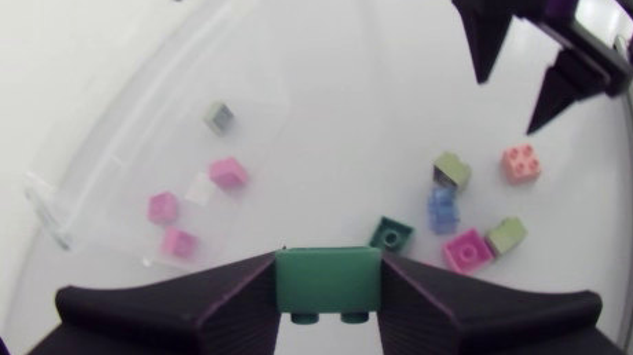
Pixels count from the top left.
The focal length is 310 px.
(1) Work out how far the green brick at (329, 285) is from the camera's viewpoint. Use cm. Tell me briefly.
Solution: Approximately 9.4cm.
(2) what is distance of the spot at pixel (350, 180) to the camera
Use cm. Tell me briefly.
Solution: 30.9cm from the camera.
(3) how much further back is the spot at pixel (277, 94) compared to the spot at pixel (474, 146)
Use cm. Tell me briefly.
Solution: About 10.4cm.
(4) From the camera, how far is the spot at pixel (512, 163) in cm? Tell me briefly.
Solution: It's 24.6cm away.
(5) If you stretched a string from the green brick at (329, 285) straight to the spot at pixel (512, 163), how long would it be in cm? Tell me briefly.
Solution: Around 23.7cm, point to point.
